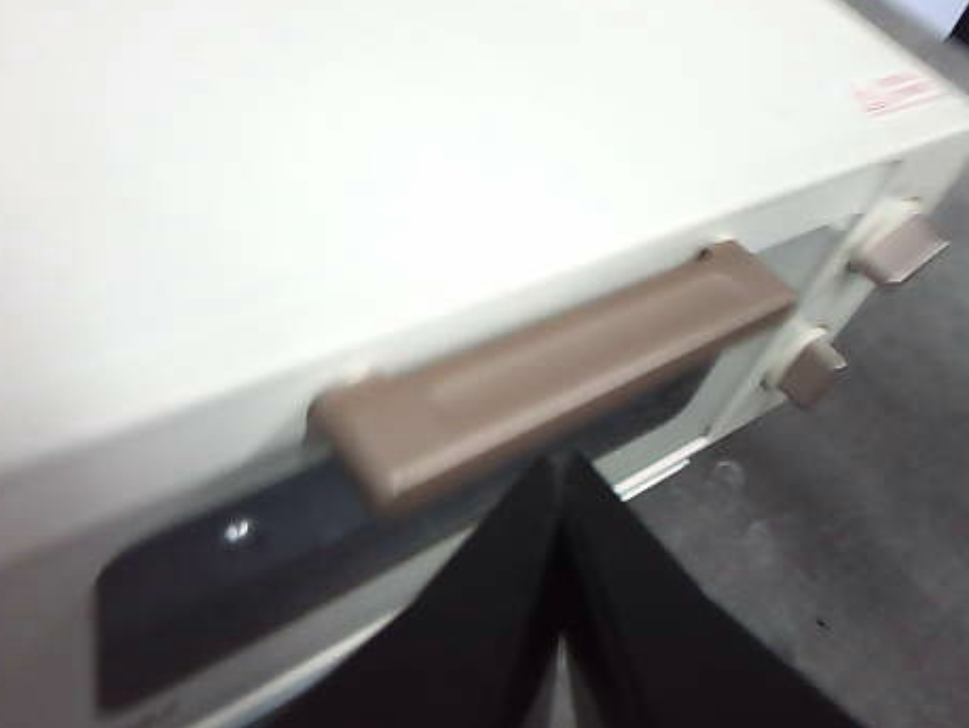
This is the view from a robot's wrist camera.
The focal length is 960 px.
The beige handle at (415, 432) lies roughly 8.2 cm from the fingertips.
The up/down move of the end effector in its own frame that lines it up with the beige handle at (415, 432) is 3.5 cm down.
